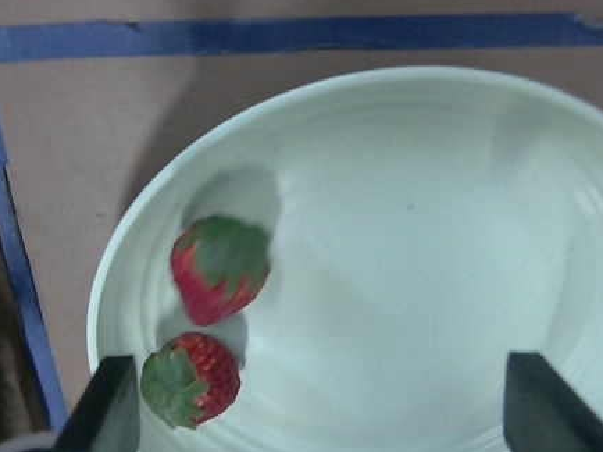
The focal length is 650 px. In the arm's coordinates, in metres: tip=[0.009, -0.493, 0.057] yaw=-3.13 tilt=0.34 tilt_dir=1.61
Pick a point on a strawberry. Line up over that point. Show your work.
Strawberry: at (189, 381)
Spot straight below the gripper: (310, 236)
Error right in the image ≈ -0.040 m
Error up in the image ≈ -0.041 m
Image right, in the arm's axes = (cos(yaw), sin(yaw)) = (cos(-3.13), sin(-3.13)) = (-1.000, -0.012)
Image up, in the arm's axes = (-sin(yaw), cos(yaw)) = (0.012, -1.000)
Move = error right · image right + error up · image up = -0.040 · (-1.000, -0.012) + (-0.041) · (0.012, -1.000) = (0.040, 0.041) m
Target = tip + move = (0.009, -0.493) + (0.040, 0.041) = (0.049, -0.452) m
Length of the move = √(0.040² + 0.041²) = 0.057 m
Already lined up (within 0.02 m)? 0.057 ≥ 0.02, so no
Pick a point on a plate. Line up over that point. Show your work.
Plate: at (461, 217)
Spot straight below the gripper: (310, 236)
Error right in the image ≈ 0.048 m
Error up in the image ≈ 0.005 m
Image right, in the arm's axes = (cos(yaw), sin(yaw)) = (cos(-3.13), sin(-3.13)) = (-1.000, -0.012)
Image up, in the arm's axes = (-sin(yaw), cos(yaw)) = (0.012, -1.000)
Move = error right · image right + error up · image up = 0.048 · (-1.000, -0.012) + 0.005 · (0.012, -1.000) = (-0.048, -0.006) m
Target = tip + move = (0.009, -0.493) + (-0.048, -0.006) = (-0.039, -0.499) m
Length of the move = √((-0.048)² + (-0.006)²) = 0.048 m
Already lined up (within 0.02 m)? 0.048 ≥ 0.02, so no
